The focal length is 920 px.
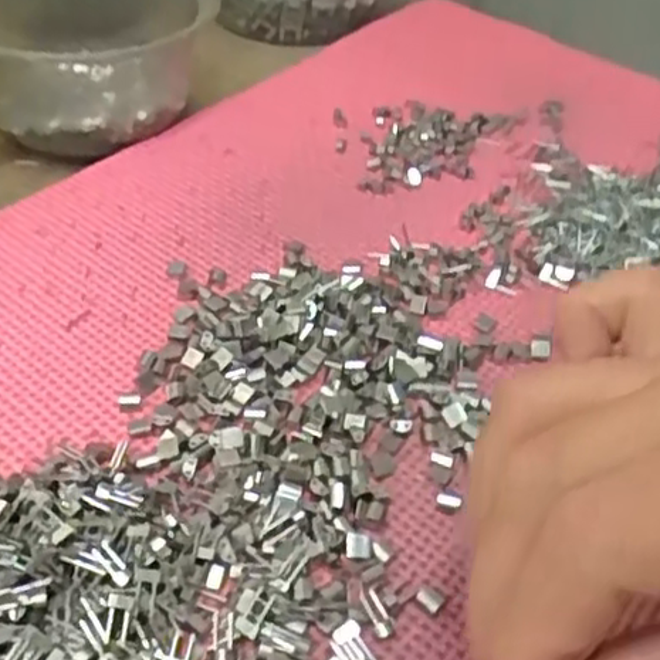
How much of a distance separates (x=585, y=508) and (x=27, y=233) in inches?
9.62

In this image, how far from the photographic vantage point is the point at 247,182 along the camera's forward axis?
14.66 inches

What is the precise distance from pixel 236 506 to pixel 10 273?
13.0 centimetres

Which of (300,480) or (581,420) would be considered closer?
(581,420)

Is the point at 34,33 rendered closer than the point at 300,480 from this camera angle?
No

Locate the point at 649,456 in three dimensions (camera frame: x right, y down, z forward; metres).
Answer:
(0.057, 0.022, 0.164)

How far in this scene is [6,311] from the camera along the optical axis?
1.001 feet

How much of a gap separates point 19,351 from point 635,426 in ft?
0.649

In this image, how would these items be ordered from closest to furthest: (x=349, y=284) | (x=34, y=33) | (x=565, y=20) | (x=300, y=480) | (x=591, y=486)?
(x=591, y=486) → (x=300, y=480) → (x=349, y=284) → (x=34, y=33) → (x=565, y=20)

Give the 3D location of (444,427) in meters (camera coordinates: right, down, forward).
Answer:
(0.035, 0.030, 0.280)

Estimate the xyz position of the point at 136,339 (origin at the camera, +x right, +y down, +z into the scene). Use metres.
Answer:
(-0.064, 0.003, 0.301)

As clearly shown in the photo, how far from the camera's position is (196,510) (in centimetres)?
24.9

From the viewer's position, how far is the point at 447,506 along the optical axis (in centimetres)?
26.0

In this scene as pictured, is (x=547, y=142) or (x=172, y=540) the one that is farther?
(x=547, y=142)

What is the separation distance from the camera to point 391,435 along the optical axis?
10.87 inches

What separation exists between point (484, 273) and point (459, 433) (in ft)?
0.264

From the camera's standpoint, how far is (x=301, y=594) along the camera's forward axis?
0.772ft

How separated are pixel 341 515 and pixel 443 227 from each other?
0.472 ft

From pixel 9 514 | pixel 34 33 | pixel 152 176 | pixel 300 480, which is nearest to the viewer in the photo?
pixel 9 514

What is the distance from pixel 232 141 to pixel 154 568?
0.217m

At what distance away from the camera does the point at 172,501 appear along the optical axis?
24.8 cm

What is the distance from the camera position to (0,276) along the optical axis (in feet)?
1.043

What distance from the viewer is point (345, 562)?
0.243 meters
